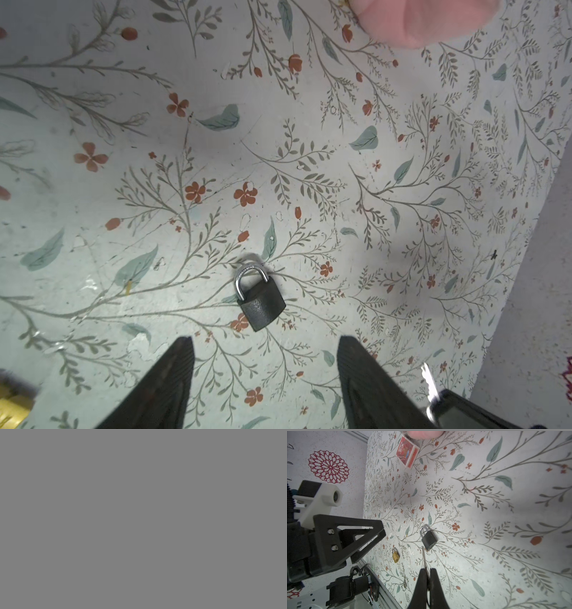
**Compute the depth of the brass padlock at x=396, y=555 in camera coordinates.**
31.3 cm

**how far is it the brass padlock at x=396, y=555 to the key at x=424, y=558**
13.0 cm

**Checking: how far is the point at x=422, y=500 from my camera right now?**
25.1 cm

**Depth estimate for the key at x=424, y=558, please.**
22.5 cm

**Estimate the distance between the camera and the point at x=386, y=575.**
37.3 cm

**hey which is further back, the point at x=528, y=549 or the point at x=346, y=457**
the point at x=346, y=457

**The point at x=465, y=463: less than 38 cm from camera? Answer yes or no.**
yes

